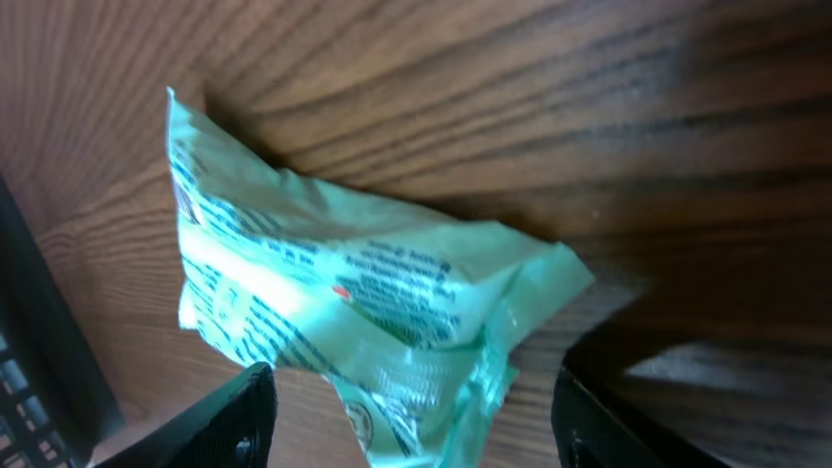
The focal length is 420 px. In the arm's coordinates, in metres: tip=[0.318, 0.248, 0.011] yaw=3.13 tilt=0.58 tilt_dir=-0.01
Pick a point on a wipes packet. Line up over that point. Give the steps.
Wipes packet: pixel (373, 293)
Where the gripper would land: (411, 386)
Offset right in the picture ≈ -0.007 m
Offset up in the picture ≈ 0.024 m
Picture right, in the arm's axes = (cos(yaw), sin(yaw)) = (cos(3.13), sin(3.13)) = (-1.000, 0.012)
Picture up, in the arm's axes = (-sin(yaw), cos(yaw)) = (-0.012, -1.000)
Move = offset right × picture right + offset up × picture up = -0.007 × (-1.000, 0.012) + 0.024 × (-0.012, -1.000) = (0.007, -0.024) m
New position = tip + move = (0.318, 0.248) + (0.007, -0.024) = (0.325, 0.224) m
Distance to move = √(0.007² + (-0.024)²) = 0.025 m
Lined up already (within 0.02 m)? 0.025 ≥ 0.02, so no
